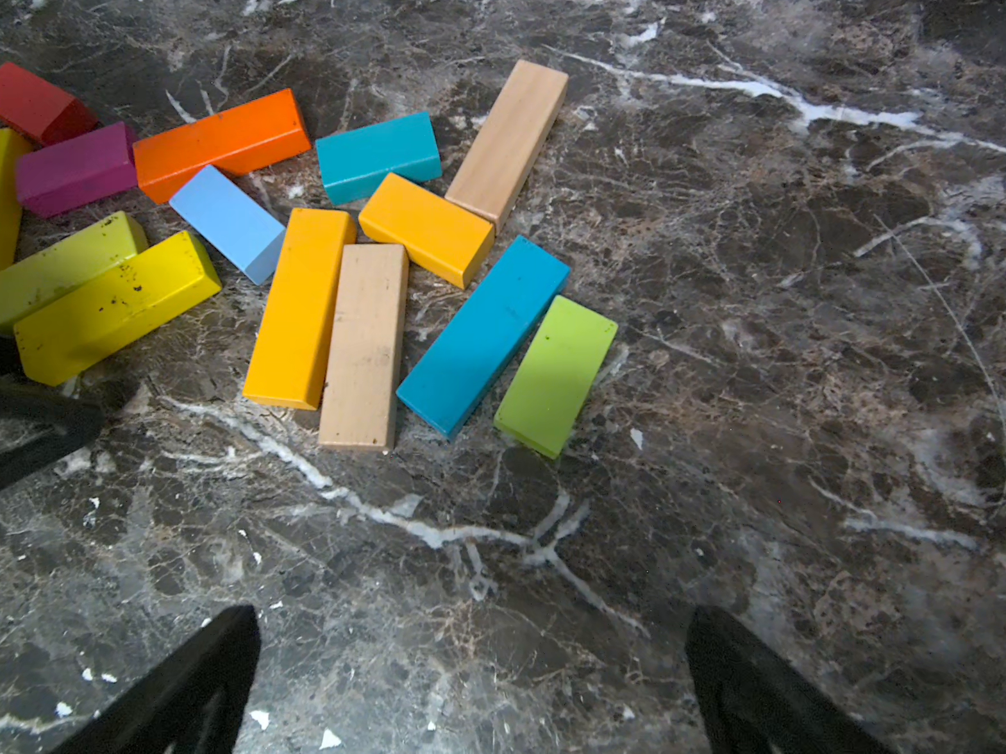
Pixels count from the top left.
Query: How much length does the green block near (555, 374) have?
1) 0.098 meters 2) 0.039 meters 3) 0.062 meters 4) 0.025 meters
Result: 3) 0.062 meters
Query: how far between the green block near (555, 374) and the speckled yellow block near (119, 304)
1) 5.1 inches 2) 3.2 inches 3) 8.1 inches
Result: 3) 8.1 inches
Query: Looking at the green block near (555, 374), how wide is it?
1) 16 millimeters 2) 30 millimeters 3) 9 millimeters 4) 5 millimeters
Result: 2) 30 millimeters
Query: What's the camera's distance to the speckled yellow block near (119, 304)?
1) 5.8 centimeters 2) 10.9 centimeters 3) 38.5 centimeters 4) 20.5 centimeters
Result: 4) 20.5 centimeters
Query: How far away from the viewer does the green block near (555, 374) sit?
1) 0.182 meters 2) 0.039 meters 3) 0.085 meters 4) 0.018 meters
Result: 1) 0.182 meters
